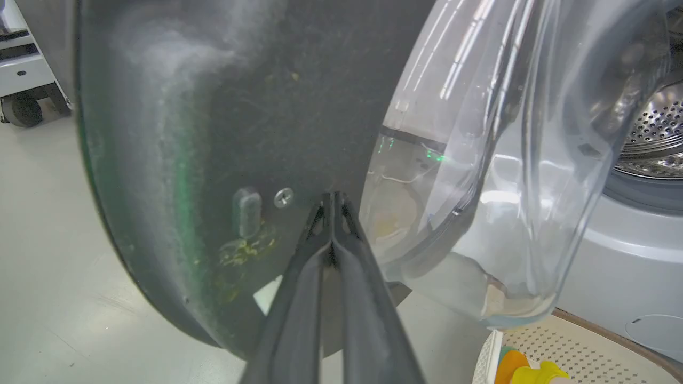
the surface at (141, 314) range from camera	585 millimetres
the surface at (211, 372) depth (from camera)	498 millimetres
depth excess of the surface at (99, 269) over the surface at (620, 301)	223 millimetres
